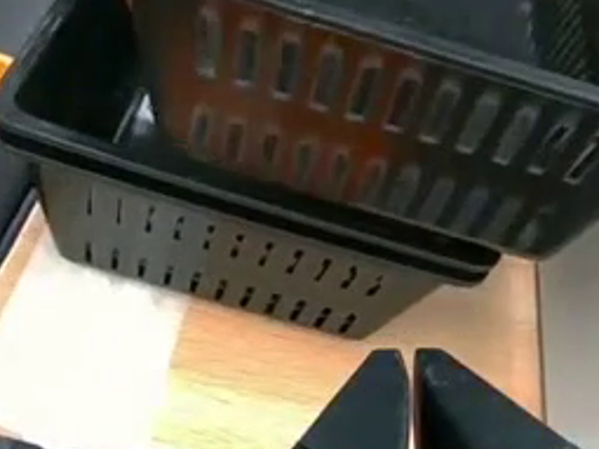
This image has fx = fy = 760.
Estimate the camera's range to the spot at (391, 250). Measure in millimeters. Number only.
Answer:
173
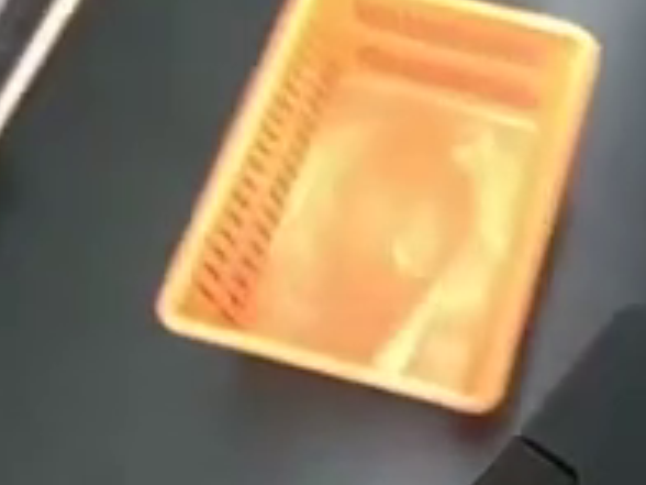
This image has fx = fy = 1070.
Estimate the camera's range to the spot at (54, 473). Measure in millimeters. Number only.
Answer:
411
